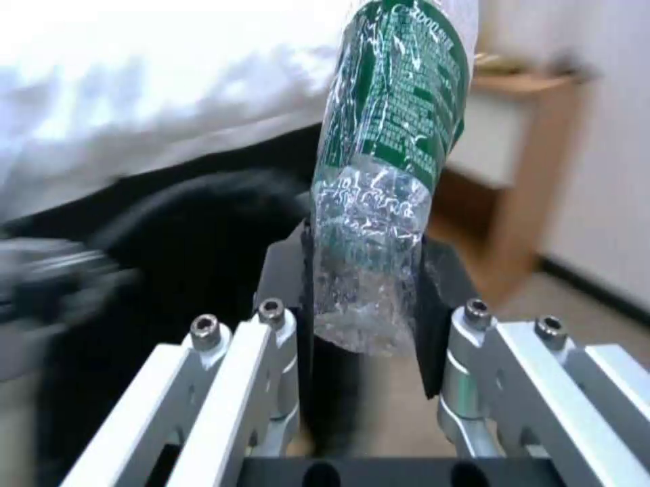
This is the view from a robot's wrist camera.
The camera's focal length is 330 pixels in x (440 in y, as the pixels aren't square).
Given point column 233, row 116 and point column 540, row 40, return the one closer to the camera.
Answer:
Point column 233, row 116.
the depth at point column 259, row 117?
Answer:
Roughly 0.754 m.
If I'm looking through this camera, how far away is point column 643, row 159?
Answer:
Roughly 0.791 m.
Depth estimate for point column 532, row 264, please.
Answer:
Roughly 1.012 m.
which one closer to camera, point column 282, row 95 or point column 111, row 43?
Answer:
Point column 111, row 43.
What is the true 3D distance from point column 282, row 95 to point column 532, row 264?
Answer:
Roughly 0.841 m.
